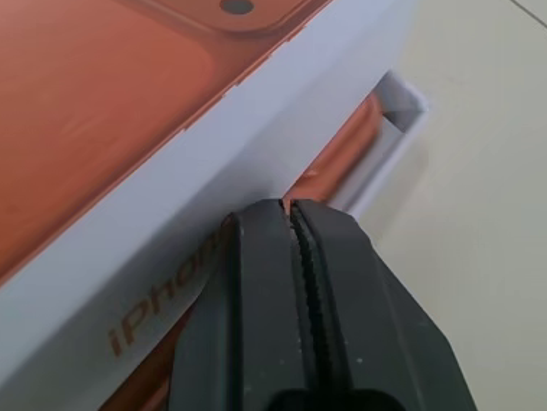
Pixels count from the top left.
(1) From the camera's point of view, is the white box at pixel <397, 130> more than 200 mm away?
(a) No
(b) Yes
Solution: a
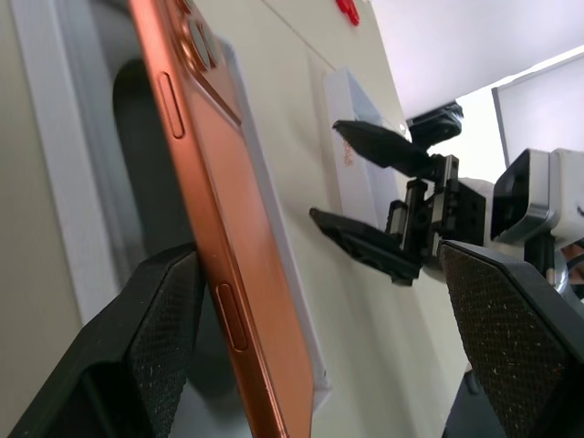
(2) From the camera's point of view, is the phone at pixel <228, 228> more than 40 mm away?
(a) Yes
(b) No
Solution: a
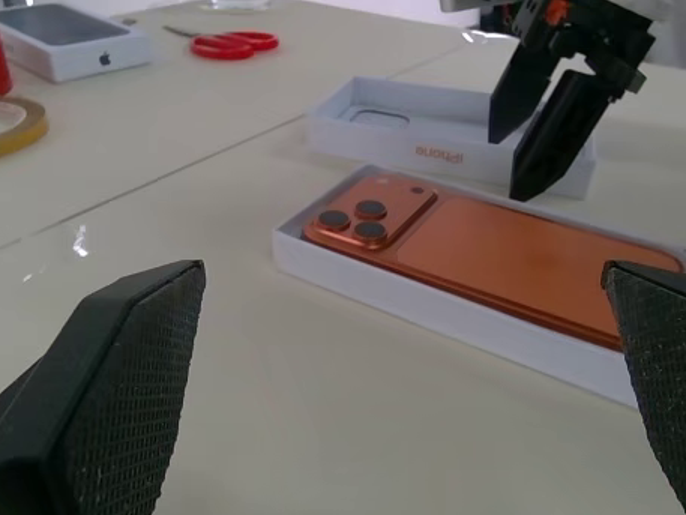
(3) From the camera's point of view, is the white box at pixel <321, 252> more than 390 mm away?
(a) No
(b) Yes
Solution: a
